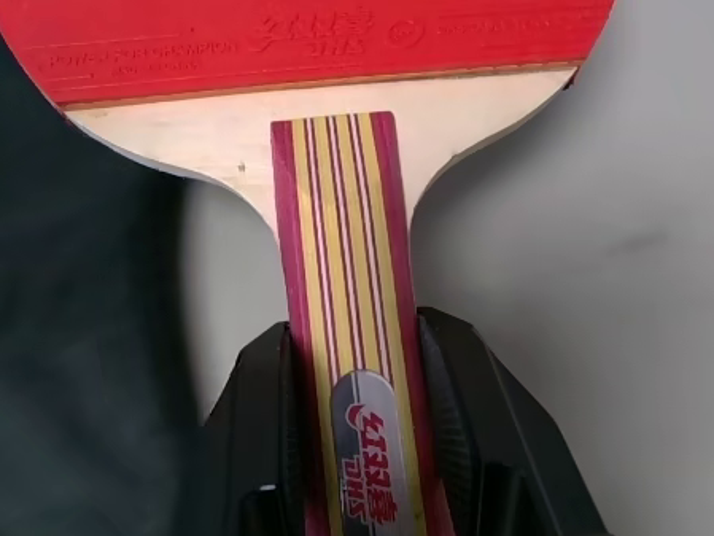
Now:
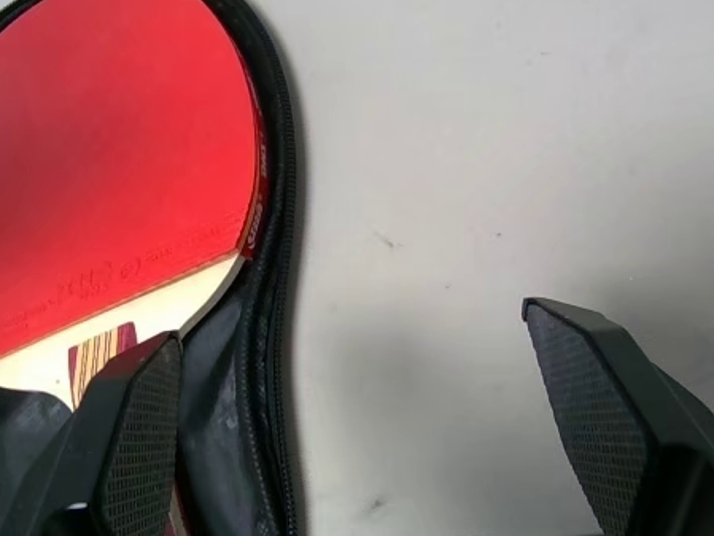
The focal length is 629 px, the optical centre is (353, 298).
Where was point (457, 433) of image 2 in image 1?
hidden
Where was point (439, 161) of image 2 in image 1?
hidden
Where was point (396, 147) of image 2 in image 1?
hidden
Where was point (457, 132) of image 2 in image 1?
hidden
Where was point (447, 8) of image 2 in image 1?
out of view
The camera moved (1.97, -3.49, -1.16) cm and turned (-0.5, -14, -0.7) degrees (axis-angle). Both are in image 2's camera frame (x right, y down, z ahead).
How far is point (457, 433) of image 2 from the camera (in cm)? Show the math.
In image 1: hidden, so can't triangulate
Depth by eye ~ 18.3 cm
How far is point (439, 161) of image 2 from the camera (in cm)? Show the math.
In image 1: hidden, so can't triangulate
Depth by eye ~ 20.3 cm
